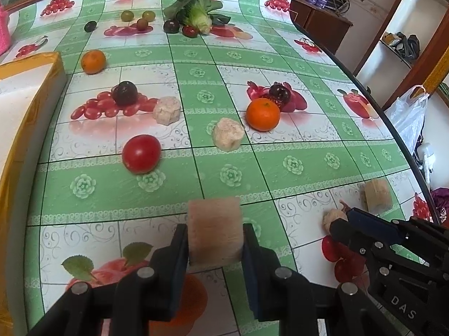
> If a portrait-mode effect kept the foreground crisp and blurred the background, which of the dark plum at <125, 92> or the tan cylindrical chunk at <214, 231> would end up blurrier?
the dark plum
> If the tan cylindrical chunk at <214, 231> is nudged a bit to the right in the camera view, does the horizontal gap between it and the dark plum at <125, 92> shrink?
no
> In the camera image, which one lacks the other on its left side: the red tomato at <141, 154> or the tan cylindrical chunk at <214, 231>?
the red tomato
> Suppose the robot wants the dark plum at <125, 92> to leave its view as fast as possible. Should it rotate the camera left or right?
right
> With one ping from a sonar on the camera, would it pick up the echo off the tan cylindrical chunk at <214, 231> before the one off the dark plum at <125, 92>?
yes
